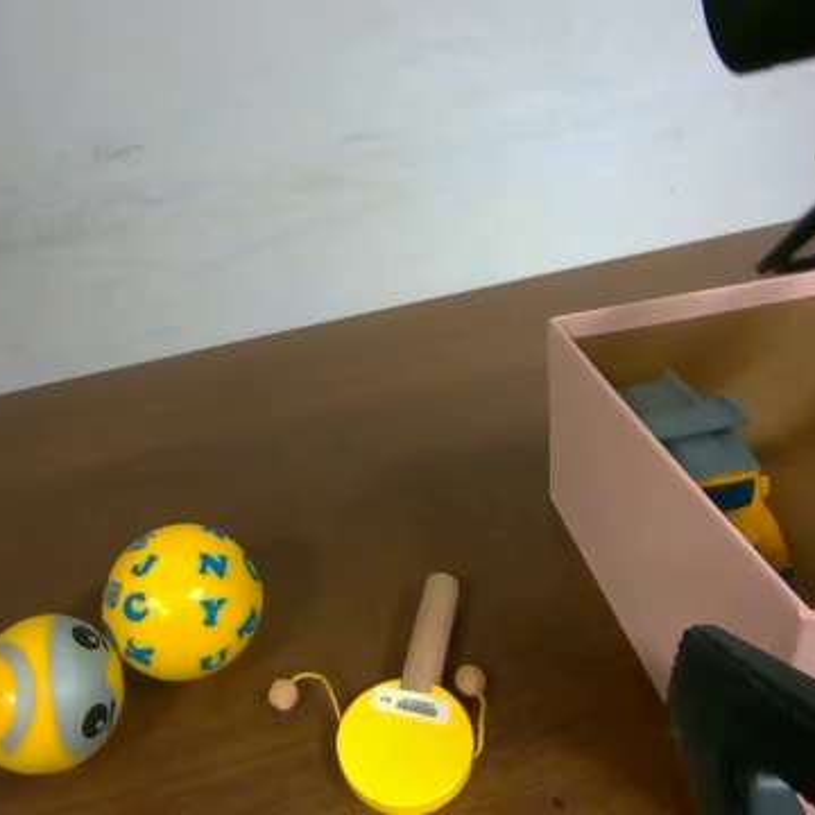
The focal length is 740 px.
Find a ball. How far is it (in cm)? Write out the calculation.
Location: (182, 589)
Endpoints: (114, 636), (253, 566)
Apparent size = sqrt((253 - 114)^2 + (636 - 566)^2) = 156 px
True size: about 6.1 cm
Distance from the camera = focal length * true size / apparent size = 740 * 6.1 / 156 = 28.9 cm
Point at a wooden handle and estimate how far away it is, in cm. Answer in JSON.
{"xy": [440, 598], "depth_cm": 31.3}
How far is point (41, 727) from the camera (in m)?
0.253
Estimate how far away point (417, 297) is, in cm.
63.2
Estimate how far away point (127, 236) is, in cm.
56.2
